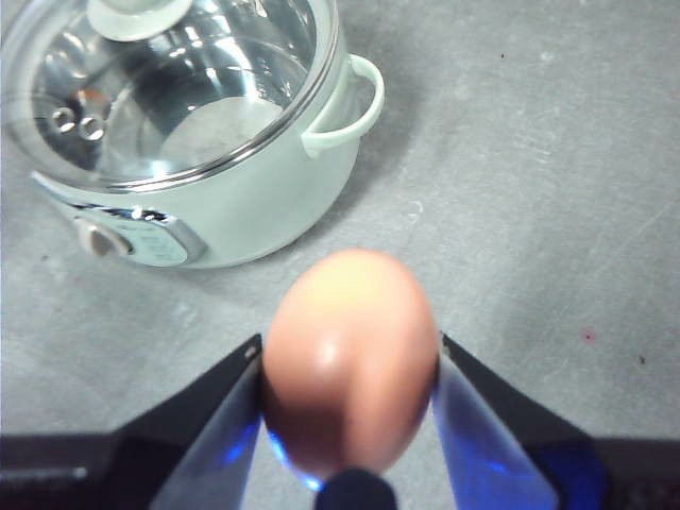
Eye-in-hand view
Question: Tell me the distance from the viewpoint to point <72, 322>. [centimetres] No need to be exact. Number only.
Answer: 40

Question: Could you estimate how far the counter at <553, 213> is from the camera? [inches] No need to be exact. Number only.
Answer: 15

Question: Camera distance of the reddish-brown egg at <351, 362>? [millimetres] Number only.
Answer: 98

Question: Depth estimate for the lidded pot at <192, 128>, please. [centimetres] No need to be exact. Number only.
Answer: 43

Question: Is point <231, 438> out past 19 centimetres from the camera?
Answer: No.

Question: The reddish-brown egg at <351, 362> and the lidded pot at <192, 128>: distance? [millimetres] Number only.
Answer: 385

